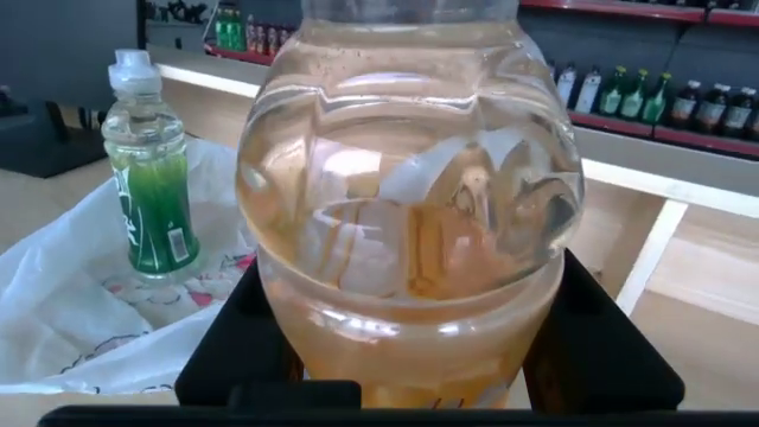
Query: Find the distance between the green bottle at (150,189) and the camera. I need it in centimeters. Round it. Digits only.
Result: 37
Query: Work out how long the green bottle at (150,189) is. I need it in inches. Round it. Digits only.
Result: 9
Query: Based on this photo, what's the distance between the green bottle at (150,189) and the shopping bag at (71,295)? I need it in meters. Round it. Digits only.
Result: 0.13
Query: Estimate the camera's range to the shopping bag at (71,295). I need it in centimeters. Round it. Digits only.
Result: 38
